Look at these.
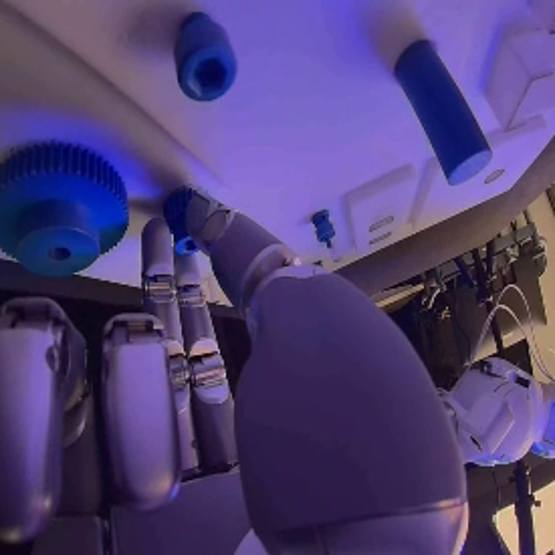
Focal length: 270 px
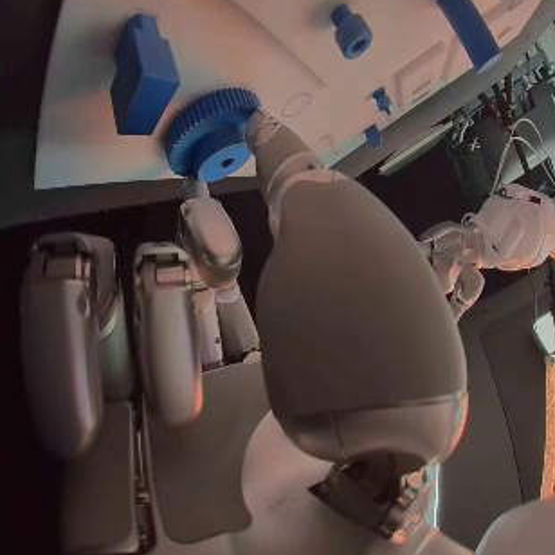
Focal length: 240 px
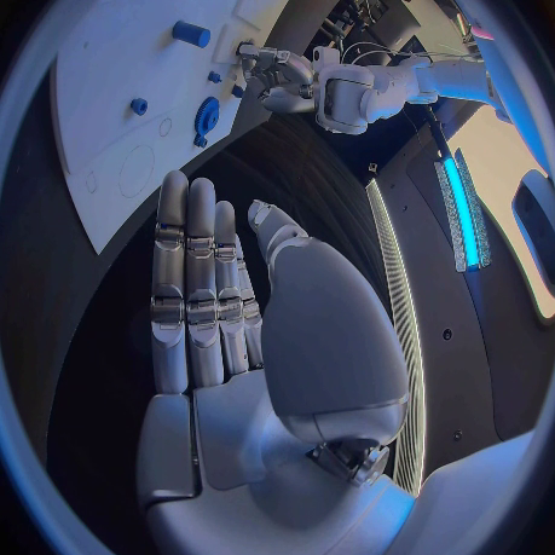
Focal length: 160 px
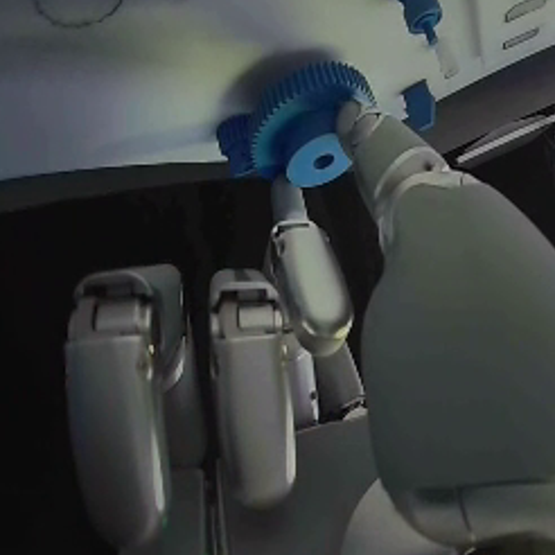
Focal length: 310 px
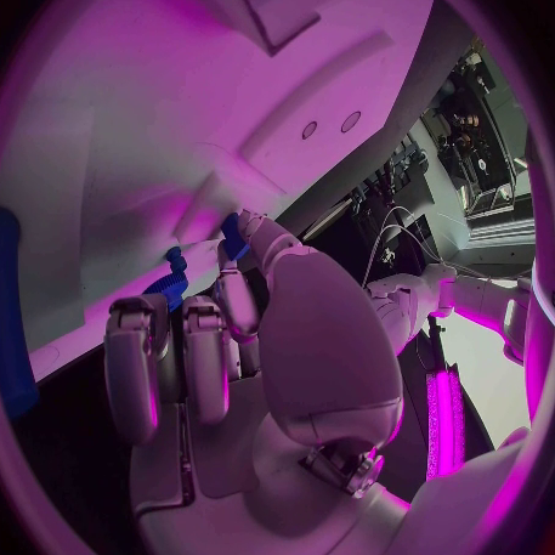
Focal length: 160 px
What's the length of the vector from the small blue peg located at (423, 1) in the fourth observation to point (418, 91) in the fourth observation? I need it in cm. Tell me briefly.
About 10.3 cm apart.
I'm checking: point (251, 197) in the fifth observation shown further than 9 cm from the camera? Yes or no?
yes
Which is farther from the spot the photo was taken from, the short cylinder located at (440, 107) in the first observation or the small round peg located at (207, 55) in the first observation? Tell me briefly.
My answer is the short cylinder.
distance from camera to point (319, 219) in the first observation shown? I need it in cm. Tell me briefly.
About 18.9 cm from the camera.
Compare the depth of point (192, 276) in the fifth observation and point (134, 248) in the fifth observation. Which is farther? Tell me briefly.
Point (192, 276) in the fifth observation is deeper.
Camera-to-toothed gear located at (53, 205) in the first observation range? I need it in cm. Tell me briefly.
I'd estimate 7.6 cm.
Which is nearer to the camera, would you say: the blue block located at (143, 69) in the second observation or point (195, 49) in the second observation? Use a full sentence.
The blue block located at (143, 69) in the second observation sits closer.
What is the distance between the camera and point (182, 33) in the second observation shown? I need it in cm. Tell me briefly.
Approximately 5.9 cm.
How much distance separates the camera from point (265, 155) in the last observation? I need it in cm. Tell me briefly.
Its depth is about 8.9 cm.
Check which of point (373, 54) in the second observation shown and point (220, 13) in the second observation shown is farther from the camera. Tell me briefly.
That's point (373, 54) in the second observation shown.
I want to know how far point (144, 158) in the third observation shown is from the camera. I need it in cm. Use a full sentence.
Point (144, 158) in the third observation shown sits about 14.9 cm away.
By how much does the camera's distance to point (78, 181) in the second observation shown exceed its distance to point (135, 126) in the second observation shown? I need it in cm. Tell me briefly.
Just about 3.9 cm.
